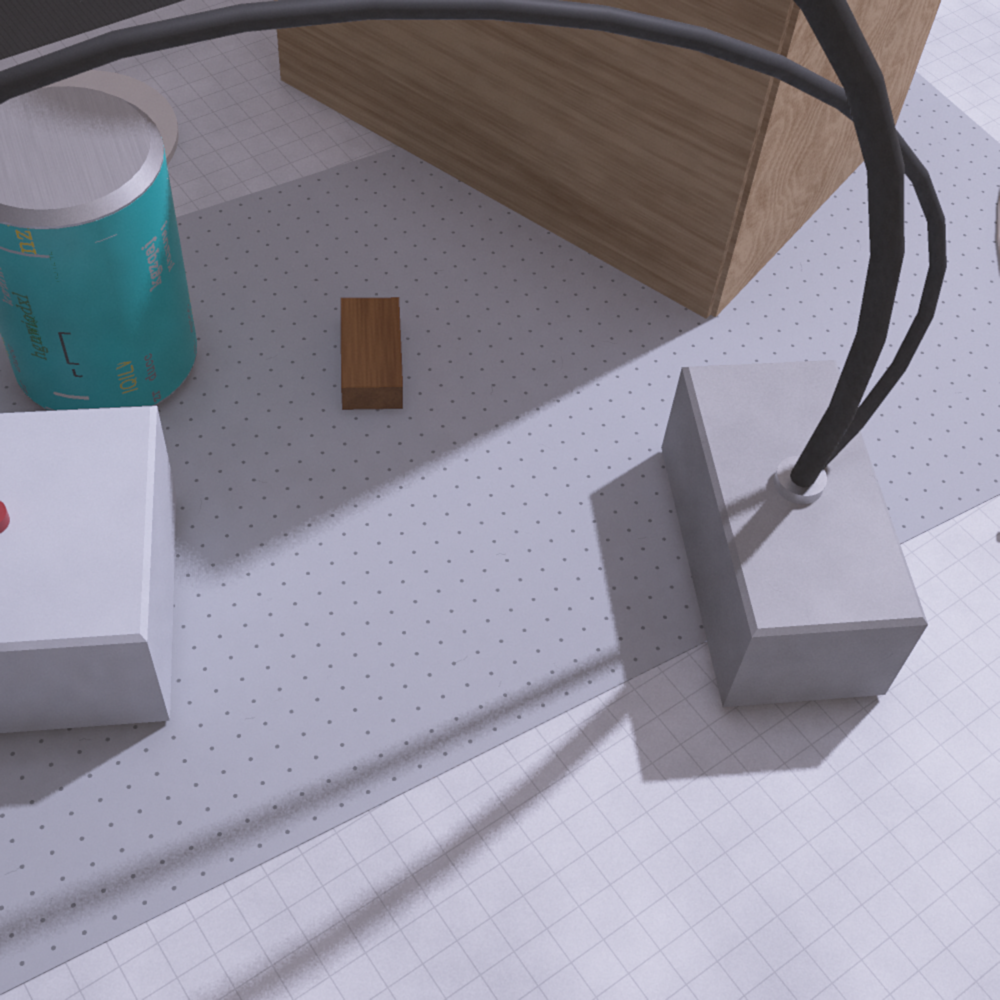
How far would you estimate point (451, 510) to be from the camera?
1.724 ft

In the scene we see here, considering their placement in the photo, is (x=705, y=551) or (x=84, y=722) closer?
(x=84, y=722)

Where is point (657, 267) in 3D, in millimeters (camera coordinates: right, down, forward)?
(69, -102, 594)

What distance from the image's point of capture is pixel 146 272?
0.491m

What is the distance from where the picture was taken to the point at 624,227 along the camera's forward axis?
0.591 meters

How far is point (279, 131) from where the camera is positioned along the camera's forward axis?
0.654m

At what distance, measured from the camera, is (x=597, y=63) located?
0.541 metres

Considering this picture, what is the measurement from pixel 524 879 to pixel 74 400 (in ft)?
0.827

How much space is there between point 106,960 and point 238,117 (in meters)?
0.407

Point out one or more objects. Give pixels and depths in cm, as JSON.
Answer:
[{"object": "can", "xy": [90, 254], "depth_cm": 46.8}]

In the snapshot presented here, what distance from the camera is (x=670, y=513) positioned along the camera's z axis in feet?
1.743

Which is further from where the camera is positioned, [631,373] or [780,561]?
[631,373]

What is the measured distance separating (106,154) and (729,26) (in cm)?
22.7

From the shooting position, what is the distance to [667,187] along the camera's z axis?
56.0 cm

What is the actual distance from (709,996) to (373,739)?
0.453 ft

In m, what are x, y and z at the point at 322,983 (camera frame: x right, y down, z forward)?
(-0.055, 0.149, 0.417)

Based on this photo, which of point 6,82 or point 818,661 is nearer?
point 6,82

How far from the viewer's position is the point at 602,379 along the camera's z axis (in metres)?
0.571
